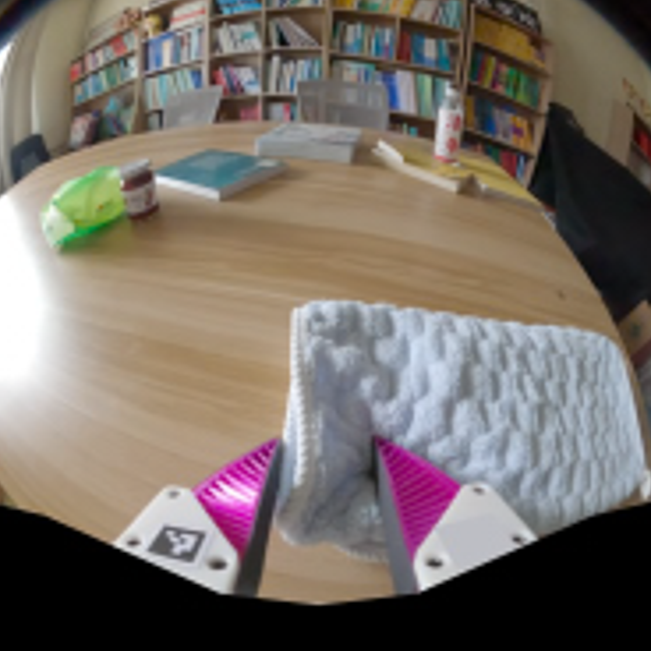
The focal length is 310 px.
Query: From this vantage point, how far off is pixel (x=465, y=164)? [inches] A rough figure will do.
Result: 26 inches
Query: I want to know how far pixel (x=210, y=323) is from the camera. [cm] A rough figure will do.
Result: 27 centimetres
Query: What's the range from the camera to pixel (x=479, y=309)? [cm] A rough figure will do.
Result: 30 centimetres
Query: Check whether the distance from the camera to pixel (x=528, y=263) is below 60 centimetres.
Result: yes
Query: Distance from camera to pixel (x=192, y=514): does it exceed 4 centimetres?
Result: yes
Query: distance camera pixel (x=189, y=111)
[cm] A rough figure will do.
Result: 159 centimetres
